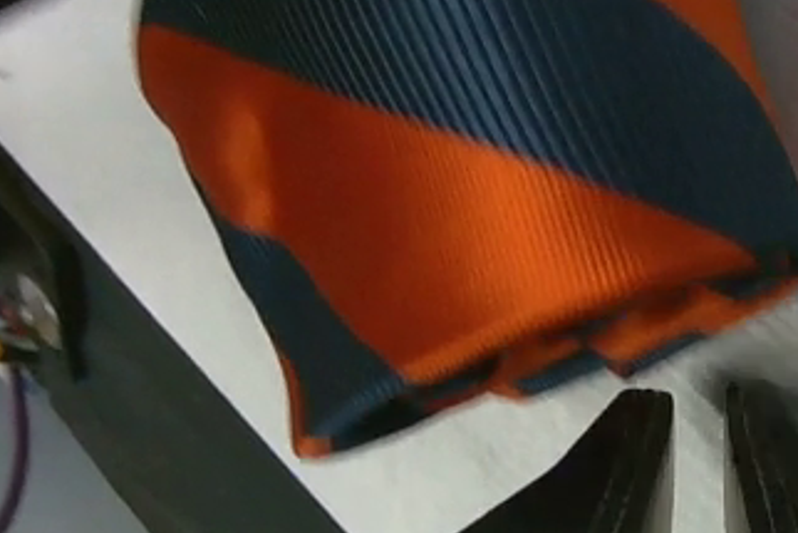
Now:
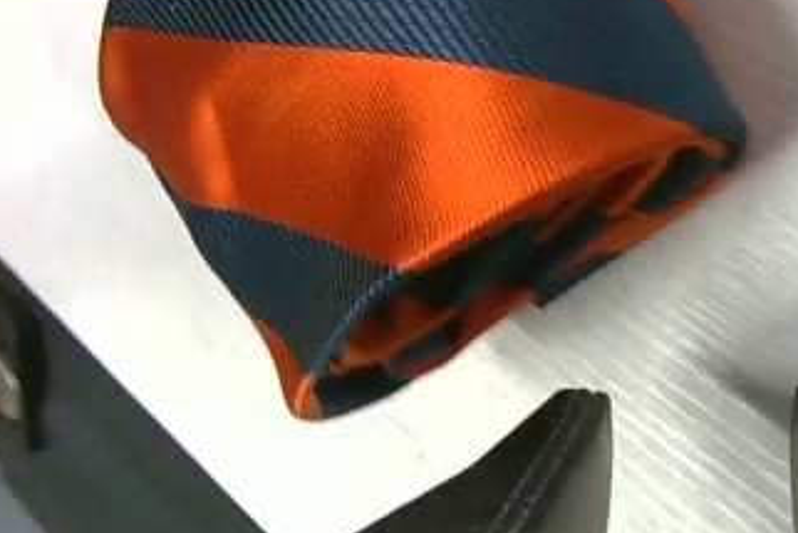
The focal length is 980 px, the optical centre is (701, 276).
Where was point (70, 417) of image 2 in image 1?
[110, 350]
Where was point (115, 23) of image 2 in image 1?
moved
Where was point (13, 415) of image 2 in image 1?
[53, 343]
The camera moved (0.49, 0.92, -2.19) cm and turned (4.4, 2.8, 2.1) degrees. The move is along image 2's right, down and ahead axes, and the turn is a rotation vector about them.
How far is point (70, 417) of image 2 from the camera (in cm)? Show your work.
Same point in image 1: (110, 350)
Lens distortion: too large to triangulate
Estimated depth ~ 36.7 cm
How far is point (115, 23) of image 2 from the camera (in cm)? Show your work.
Same point in image 1: it moved, so can't triangulate
Estimated depth ~ 12.8 cm
